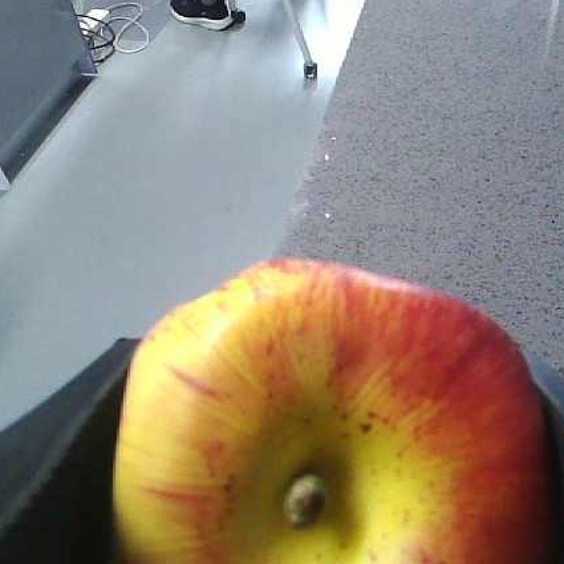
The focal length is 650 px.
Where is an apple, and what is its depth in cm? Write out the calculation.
Location: (323, 412)
Edge pixels: (122, 412), (542, 412)
Size in the image = 542 - 122 = 420 px
Physical size ~ 5.9 cm
Distance from the camera = focal length * physical size / size in the image = 650 * 5.9 / 420 = 9.1 cm
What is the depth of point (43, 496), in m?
0.073
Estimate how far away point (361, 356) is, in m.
0.091
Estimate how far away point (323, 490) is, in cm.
9.3
